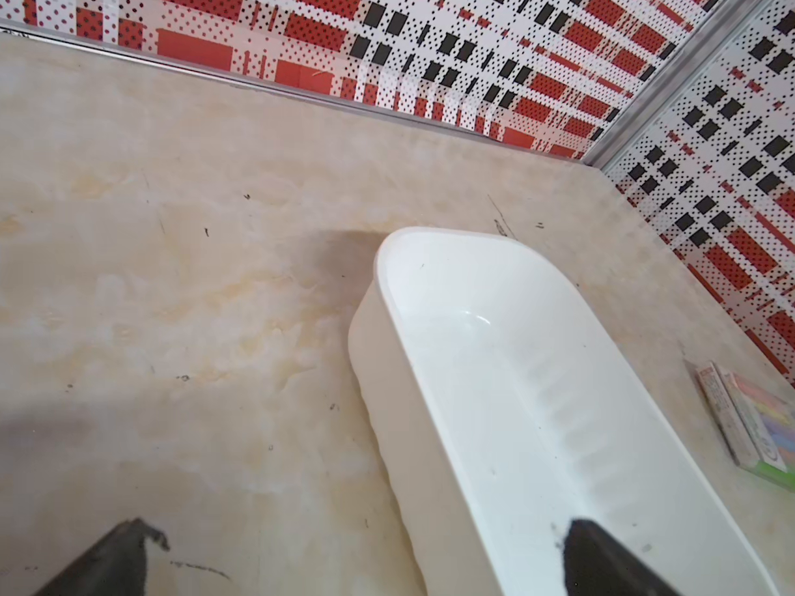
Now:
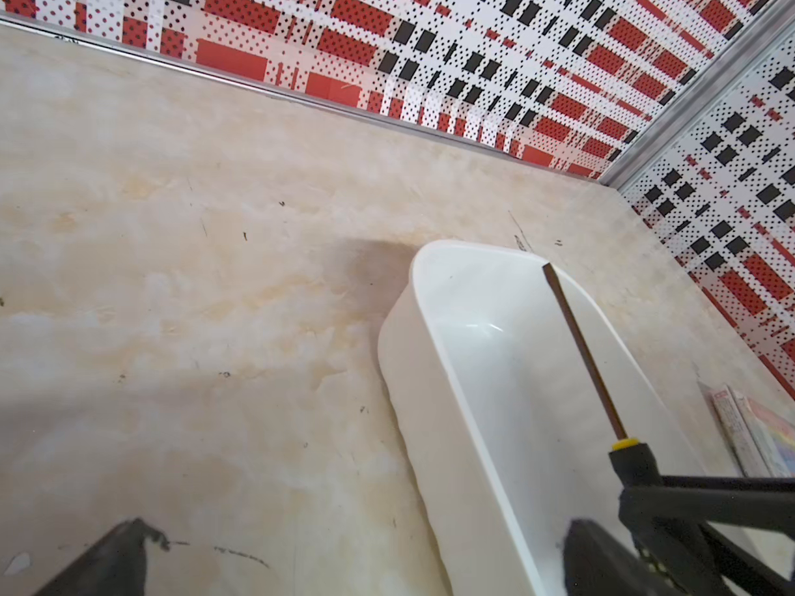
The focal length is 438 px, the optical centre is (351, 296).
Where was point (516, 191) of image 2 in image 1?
[496, 174]
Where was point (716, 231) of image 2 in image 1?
[700, 207]
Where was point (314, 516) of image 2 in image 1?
[280, 522]
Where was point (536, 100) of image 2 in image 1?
[515, 81]
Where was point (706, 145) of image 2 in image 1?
[688, 120]
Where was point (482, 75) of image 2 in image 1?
[457, 56]
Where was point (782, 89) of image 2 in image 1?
[762, 60]
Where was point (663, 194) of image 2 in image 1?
[647, 171]
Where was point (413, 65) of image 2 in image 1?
[386, 49]
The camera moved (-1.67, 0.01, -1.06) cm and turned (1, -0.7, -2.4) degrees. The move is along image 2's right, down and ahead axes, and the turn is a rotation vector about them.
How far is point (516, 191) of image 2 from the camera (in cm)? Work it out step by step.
Same point in image 1: (496, 174)
Lens distortion: small, but non-square pixels can throw off triangulation
Depth ≈ 55.3 cm
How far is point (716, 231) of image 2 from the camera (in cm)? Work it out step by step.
Same point in image 1: (700, 207)
Lens distortion: small
With the camera's turn undone = (700, 207) rotated by (-1, 0.7, 2.4) degrees = (711, 229)
Shift in x = 711 − 716 = -5 px, too small to triangulate
Depth ≈ 68.8 cm
